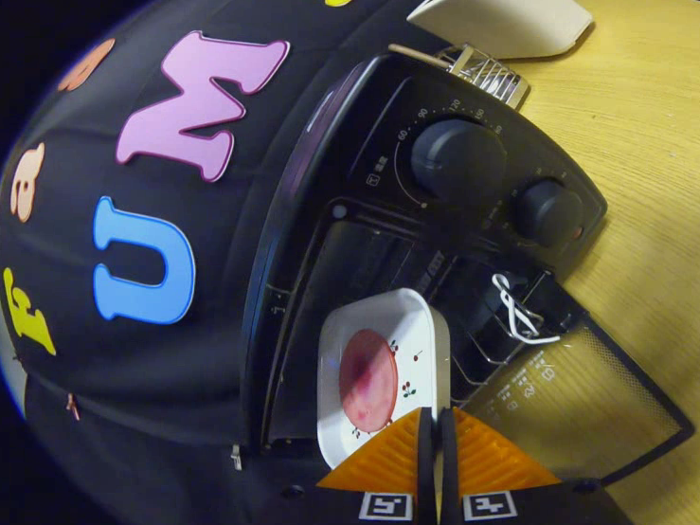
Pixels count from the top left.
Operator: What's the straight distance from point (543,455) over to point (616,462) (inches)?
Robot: 2.5 in
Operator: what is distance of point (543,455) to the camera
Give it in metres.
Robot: 0.155 m
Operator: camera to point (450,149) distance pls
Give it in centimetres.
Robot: 9.9 cm
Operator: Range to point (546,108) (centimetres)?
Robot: 24.4 cm
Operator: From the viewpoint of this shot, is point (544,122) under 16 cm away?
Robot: no
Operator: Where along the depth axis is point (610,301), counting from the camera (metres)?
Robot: 0.154 m
